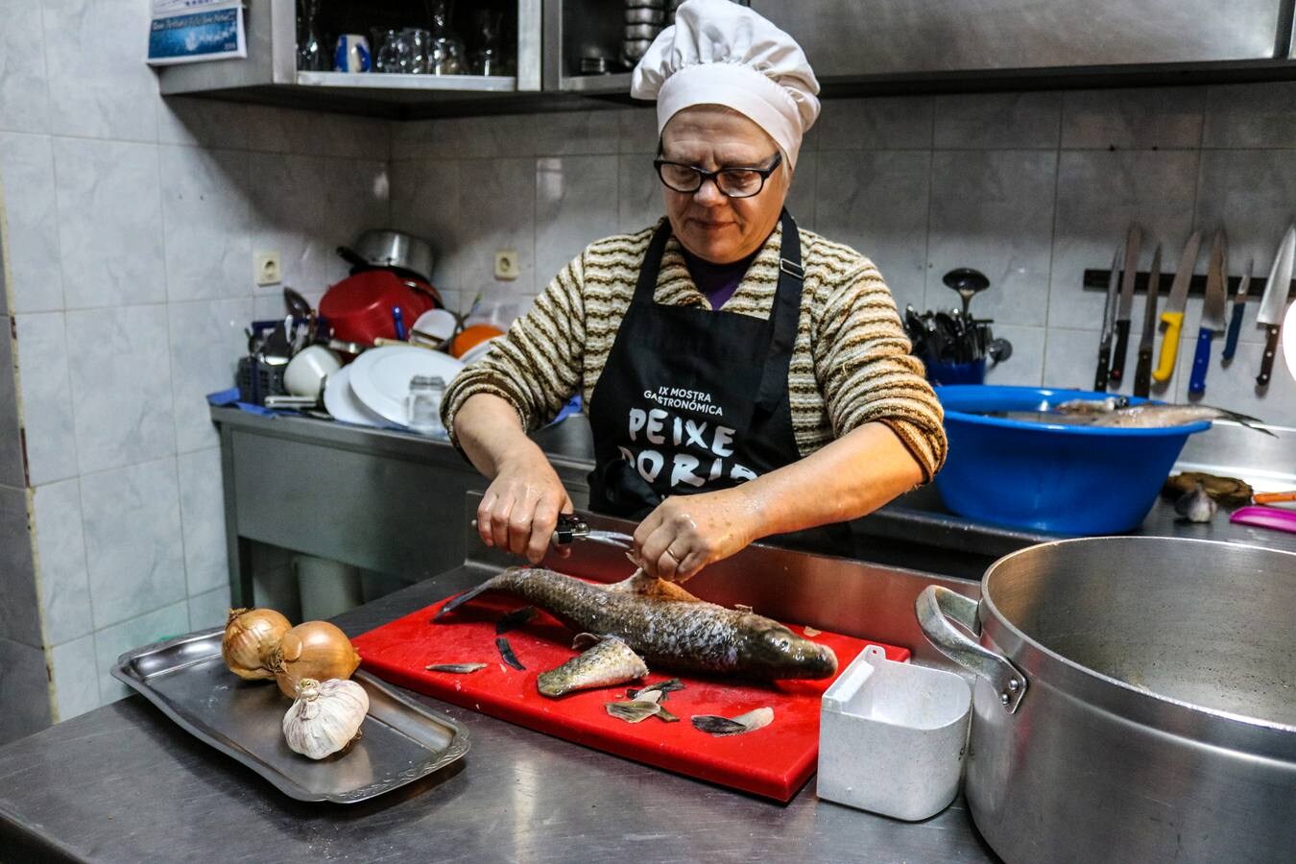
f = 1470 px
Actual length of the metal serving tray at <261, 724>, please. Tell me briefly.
The longest visible dimension of the metal serving tray at <261, 724> is 0.39 m.
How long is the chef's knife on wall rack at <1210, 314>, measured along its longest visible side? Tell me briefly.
The length of the chef's knife on wall rack at <1210, 314> is about 0.31 m.
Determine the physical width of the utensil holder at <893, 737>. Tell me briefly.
The true width of the utensil holder at <893, 737> is 0.15 m.
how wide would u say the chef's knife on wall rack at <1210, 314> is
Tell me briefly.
The chef's knife on wall rack at <1210, 314> has a width of 0.04 m.
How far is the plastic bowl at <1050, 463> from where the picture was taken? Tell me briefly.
The camera sees the plastic bowl at <1050, 463> at a depth of 2.26 m.
